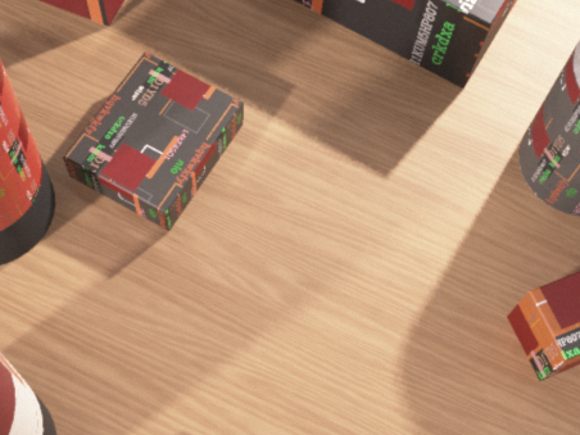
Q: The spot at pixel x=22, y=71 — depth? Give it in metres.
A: roughly 0.567 meters
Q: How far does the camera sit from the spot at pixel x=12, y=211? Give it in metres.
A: roughly 0.473 meters
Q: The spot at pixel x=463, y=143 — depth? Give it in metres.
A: roughly 0.564 meters
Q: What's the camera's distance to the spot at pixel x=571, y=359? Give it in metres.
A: roughly 0.470 meters
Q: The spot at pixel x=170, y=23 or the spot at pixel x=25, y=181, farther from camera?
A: the spot at pixel x=170, y=23
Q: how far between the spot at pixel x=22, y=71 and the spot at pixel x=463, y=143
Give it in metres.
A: roughly 0.278 meters
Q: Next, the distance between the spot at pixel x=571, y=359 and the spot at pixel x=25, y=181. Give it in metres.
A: roughly 0.298 meters
